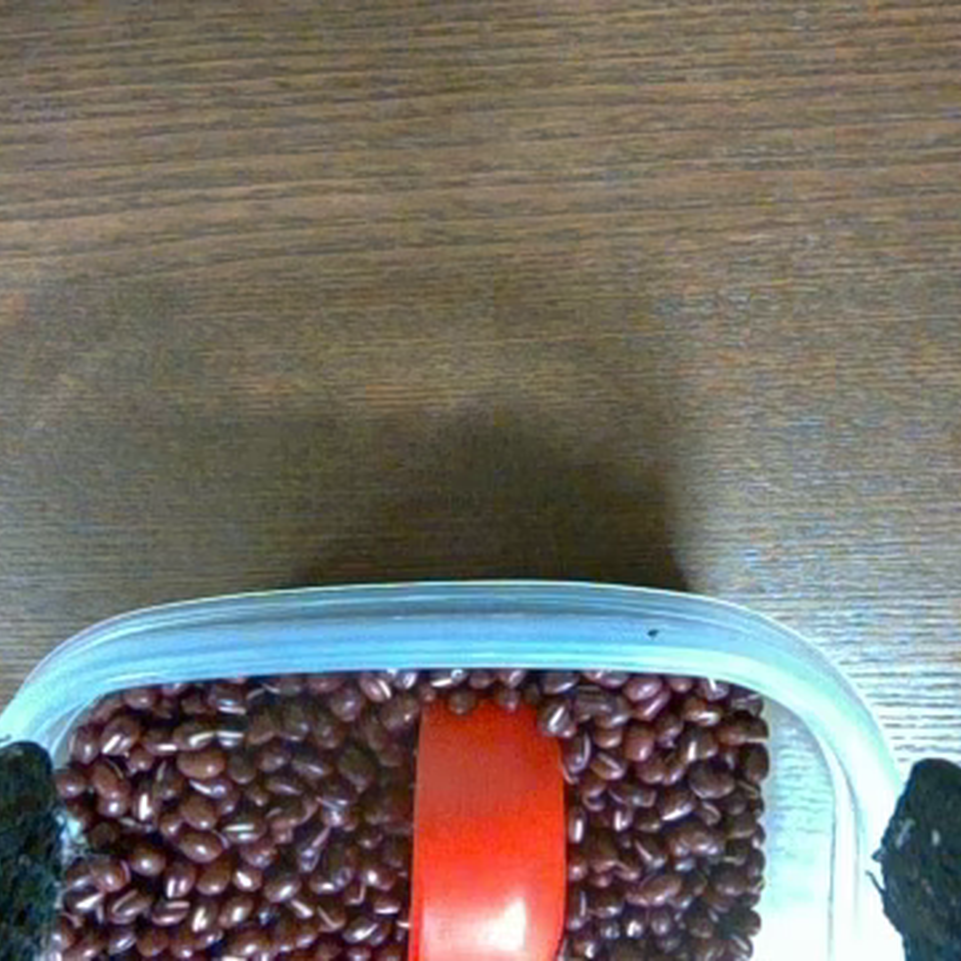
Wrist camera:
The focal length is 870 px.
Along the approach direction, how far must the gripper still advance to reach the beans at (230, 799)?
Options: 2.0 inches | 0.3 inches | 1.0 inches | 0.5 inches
2.0 inches
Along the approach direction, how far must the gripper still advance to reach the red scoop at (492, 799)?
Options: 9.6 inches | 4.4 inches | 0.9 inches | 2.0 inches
2.0 inches
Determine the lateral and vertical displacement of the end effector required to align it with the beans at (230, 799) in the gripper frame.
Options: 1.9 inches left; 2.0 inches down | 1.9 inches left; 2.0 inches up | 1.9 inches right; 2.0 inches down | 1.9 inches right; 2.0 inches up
1.9 inches left; 2.0 inches down
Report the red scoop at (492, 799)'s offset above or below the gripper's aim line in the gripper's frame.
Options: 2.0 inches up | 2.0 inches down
2.0 inches down
